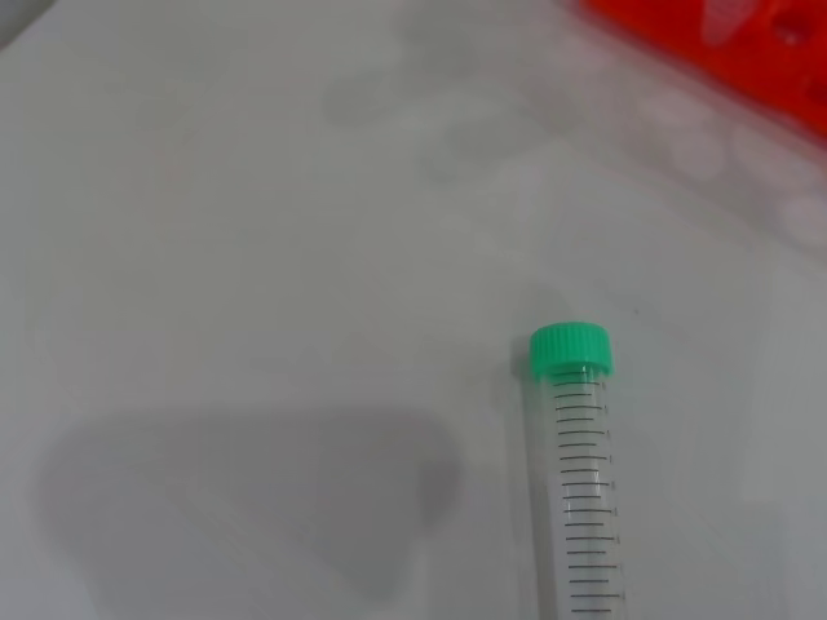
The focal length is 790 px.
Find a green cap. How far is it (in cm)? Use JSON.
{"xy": [564, 348], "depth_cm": 20.5}
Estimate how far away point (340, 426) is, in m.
0.216
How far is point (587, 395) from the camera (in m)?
0.206
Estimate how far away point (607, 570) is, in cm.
19.1
